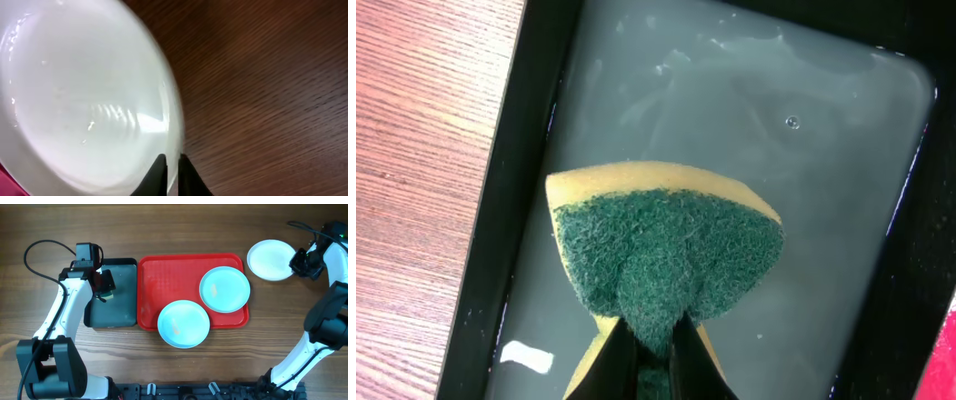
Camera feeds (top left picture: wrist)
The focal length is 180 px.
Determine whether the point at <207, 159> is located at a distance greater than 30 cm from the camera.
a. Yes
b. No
b
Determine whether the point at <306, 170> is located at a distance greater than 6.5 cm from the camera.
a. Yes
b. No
a
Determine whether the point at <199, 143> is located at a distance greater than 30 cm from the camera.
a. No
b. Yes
a
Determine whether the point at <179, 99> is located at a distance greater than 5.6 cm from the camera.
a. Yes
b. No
a
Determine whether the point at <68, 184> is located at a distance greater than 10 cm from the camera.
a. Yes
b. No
a
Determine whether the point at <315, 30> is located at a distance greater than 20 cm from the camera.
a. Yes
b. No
b
